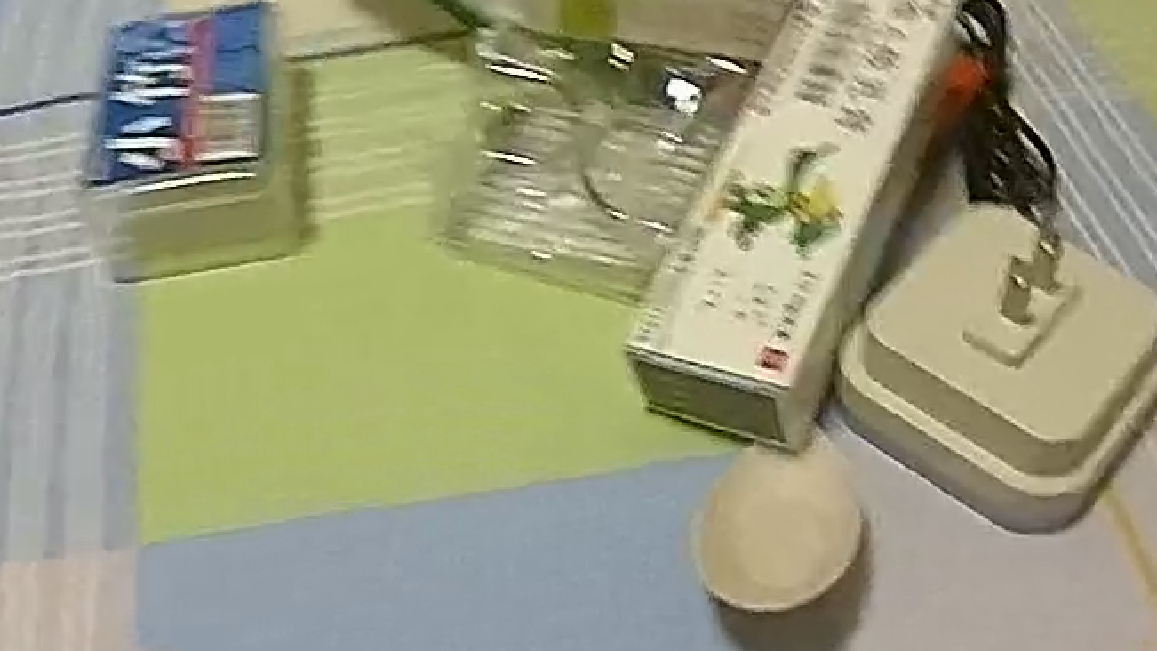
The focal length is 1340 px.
Edge to edge, the white charger plug @ (1008,369) spans 6.5 centimeters.
From the lens, the white charger plug @ (1008,369) is about 27.9 centimeters away.
